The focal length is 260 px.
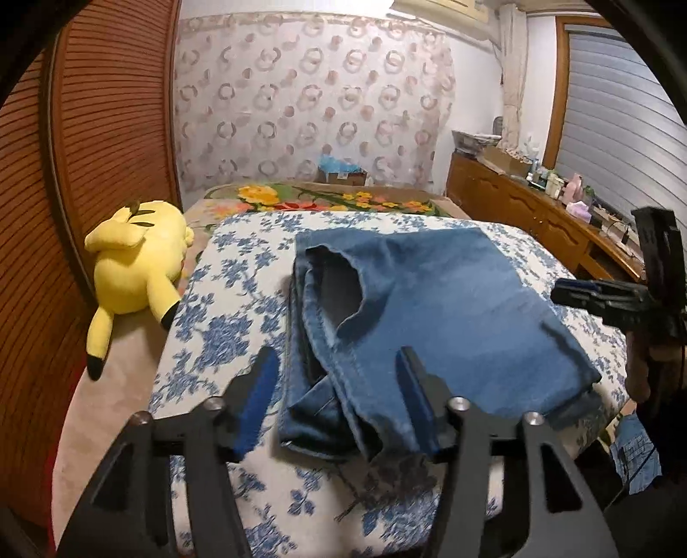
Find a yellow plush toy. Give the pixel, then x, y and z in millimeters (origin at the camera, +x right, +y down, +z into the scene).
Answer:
(137, 266), at (-384, -43, 407)

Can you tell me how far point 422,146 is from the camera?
1862 mm

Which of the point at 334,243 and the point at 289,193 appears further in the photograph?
the point at 289,193

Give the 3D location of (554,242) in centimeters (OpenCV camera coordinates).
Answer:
(120.5, -25.3, 108.6)

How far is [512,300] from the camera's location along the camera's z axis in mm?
222

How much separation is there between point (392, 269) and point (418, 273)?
0.101ft

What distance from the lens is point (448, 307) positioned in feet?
0.72

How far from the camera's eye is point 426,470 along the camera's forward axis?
0.461 feet

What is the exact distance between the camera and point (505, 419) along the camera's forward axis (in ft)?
0.21

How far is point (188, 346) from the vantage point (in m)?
0.20

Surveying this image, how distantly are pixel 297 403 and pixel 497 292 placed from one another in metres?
0.21

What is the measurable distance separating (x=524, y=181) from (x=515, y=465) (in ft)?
6.38

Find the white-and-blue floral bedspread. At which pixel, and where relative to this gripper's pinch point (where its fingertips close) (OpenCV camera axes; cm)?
(231, 301), offset (-10.6, -2.2, 12.4)

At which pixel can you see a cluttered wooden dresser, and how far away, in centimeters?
[537,205], 117.8 centimeters

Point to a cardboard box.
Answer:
(343, 178)

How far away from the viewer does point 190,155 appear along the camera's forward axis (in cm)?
164.5

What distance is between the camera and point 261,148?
1735 millimetres

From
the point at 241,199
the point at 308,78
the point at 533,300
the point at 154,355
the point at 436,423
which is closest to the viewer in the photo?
the point at 436,423

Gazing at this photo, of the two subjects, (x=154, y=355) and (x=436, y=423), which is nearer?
(x=436, y=423)

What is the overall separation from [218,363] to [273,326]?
6.1 cm

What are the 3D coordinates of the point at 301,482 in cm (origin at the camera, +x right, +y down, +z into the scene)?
(-2.2, 12.1, 13.2)
